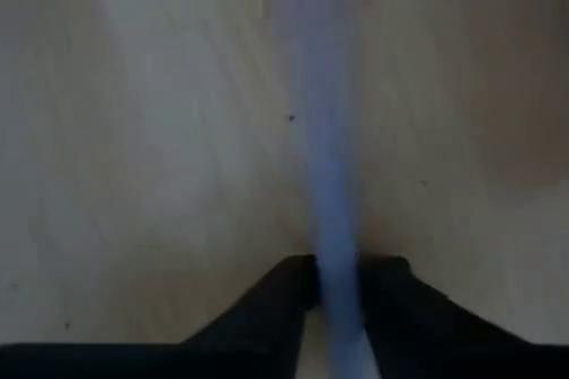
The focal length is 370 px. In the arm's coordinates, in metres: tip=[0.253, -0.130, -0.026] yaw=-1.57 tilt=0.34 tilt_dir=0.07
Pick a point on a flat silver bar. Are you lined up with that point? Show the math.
Flat silver bar: pixel (330, 169)
Where the gripper would land: (326, 267)
Gap right in the image ≈ 0.000 m
Gap up in the image ≈ 0.028 m
Image right, in the arm's axes = (cos(yaw), sin(yaw)) = (cos(-1.57), sin(-1.57)) = (0.001, -1.000)
Image up, in the arm's axes = (-sin(yaw), cos(yaw)) = (1.000, 0.001)
Move = gap right * image right + gap up * image up = 0.000 * (0.001, -1.000) + 0.028 * (1.000, 0.001) = (0.028, 0.000) m
New position = tip + move = (0.253, -0.130) + (0.028, 0.000) = (0.281, -0.130) m
Distance to move = sqrt(0.028^2 + 0.000^2) = 0.028 m
Lined up (within 0.02 m)? 0.028 >= 0.02, so no
